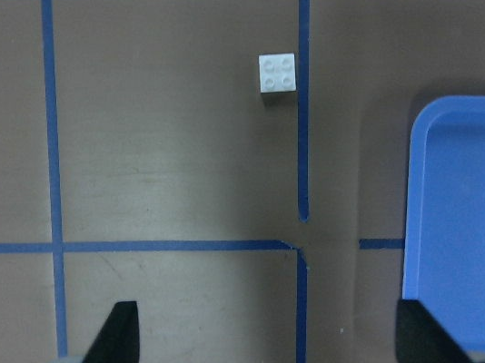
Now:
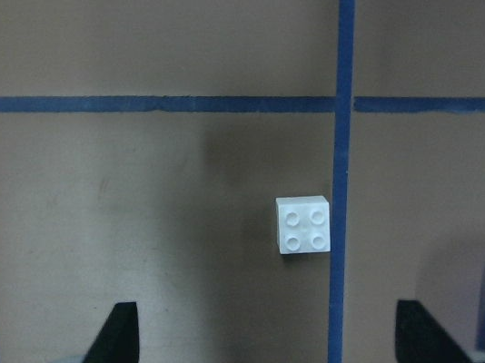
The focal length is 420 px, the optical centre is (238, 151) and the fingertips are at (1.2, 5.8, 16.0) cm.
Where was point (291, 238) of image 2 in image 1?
[268, 79]
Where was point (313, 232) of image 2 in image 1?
[283, 75]
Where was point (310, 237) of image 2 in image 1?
[281, 79]
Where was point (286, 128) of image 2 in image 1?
[264, 6]
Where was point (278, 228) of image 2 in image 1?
[259, 75]
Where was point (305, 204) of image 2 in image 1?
[279, 57]
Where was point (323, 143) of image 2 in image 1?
[291, 17]
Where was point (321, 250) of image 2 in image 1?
[289, 88]
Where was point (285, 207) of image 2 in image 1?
[264, 57]
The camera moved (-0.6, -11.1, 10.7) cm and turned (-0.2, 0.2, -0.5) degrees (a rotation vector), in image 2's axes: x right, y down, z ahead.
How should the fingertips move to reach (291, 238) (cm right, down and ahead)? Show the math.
Match in image 1: (268, 79)
Lens distortion: small
With the camera's turn undone = (268, 79) rotated by (0.2, -0.2, 0.5) degrees = (267, 78)
Parallax in y = 78 - 238 = -160 px
Pixels from centre = 78 - 151 = -73 px
Depth = (focal length * move down - pixels from centre * move ahead) / parallax = (420 * (-11.1) - (-73) * 10.7) / (-160) = (-4662 - (-781.1)) / (-160) = -3880.9 / (-160) = 24.3 cm
Right of the camera = (x - centre x) * depth / focal length = (291 - 238) * 24.3 / 420 = 3.1 cm
Down from the camera = (y - centre y) * depth / focal length = (238 - 151) * 24.3 / 420 = 5.0 cm
Offset = (right, down, depth) - fingertips = (3.1, 5.0, 24.3) - (1.2, 5.8, 16.0) = (1.9, -0.8, 8.3) cm
Would closing now pinch that exact spot? no
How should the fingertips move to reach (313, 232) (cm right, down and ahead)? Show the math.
Match in image 1: (283, 75)
Lens distortion: small
With the camera's turn undone = (283, 75) rotated by (0.2, -0.2, 0.5) degrees = (282, 74)
Parallax in y = 74 - 232 = -158 px
Pixels from centre = 74 - 151 = -77 px
Depth = (focal length * move down - pixels from centre * move ahead) / parallax = (420 * (-11.1) - (-77) * 10.7) / (-158) = (-4662 - (-823.9)) / (-158) = -3838.1 / (-158) = 24.3 cm
Right of the camera = (x - centre x) * depth / focal length = (313 - 238) * 24.3 / 420 = 4.3 cm
Down from the camera = (y - centre y) * depth / focal length = (232 - 151) * 24.3 / 420 = 4.7 cm
Offset = (right, down, depth) - fingertips = (4.3, 4.7, 24.3) - (1.2, 5.8, 16.0) = (3.1, -1.1, 8.3) cm
Would closing now pinch that exact spot? no
